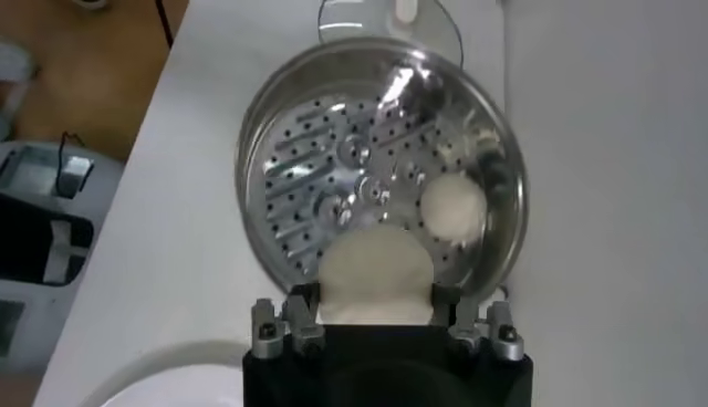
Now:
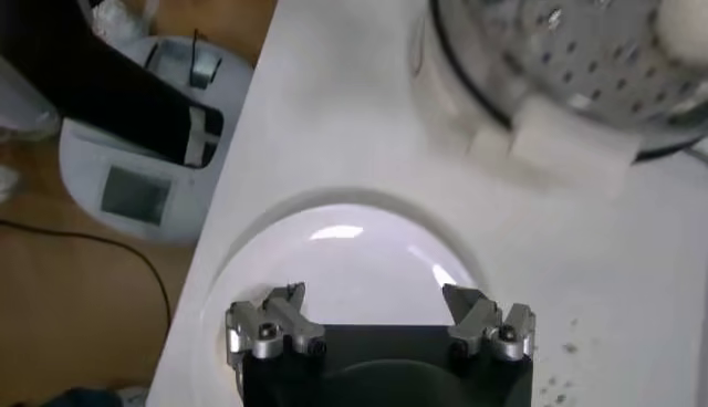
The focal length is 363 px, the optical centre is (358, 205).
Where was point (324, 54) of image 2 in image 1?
[173, 211]
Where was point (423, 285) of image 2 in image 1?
out of view
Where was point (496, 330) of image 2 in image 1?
on the gripper
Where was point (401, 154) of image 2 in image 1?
[247, 301]
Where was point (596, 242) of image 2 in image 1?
hidden
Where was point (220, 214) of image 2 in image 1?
[54, 388]
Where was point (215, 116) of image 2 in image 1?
[83, 227]
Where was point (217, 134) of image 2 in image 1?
[85, 246]
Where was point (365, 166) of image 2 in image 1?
[213, 317]
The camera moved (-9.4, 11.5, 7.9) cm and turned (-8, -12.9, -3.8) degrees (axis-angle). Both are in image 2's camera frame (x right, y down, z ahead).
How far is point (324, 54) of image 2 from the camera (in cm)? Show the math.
Match in image 1: (173, 211)
Lens distortion: small
Without the rotation = (173, 211) rotated by (8, 12.9, 3.8) degrees = (267, 153)
Shift in y = 153 - 54 = 99 px
Pixels from centre = 153 - 205 = -52 px
Depth = (focal length * move down - pixels from centre * move ahead) / shift = (363 * 11.5 - (-52) * 7.9) / 99 = (4174.5 - (-410.8)) / 99 = 4585.3 / 99 = 46.3 cm
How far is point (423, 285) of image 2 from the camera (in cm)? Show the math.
Match in image 1: out of view, so can't triangulate
Depth ≈ 41.6 cm
